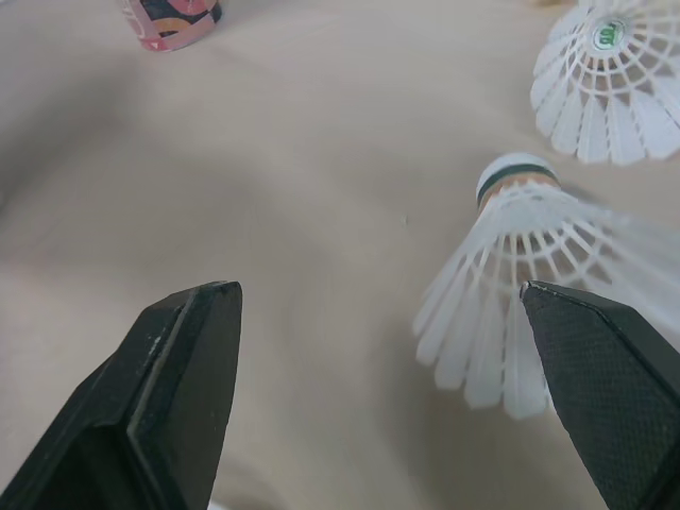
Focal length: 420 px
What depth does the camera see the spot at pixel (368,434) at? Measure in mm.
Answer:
116 mm
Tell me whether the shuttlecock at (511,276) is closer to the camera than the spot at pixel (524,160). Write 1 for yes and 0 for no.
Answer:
1
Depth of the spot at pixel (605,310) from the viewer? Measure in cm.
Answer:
7.3 cm
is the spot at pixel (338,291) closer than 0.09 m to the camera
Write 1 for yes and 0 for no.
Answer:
0
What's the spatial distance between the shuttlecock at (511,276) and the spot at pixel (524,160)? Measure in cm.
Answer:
4.8 cm
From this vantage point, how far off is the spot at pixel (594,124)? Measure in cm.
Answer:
16.4 cm
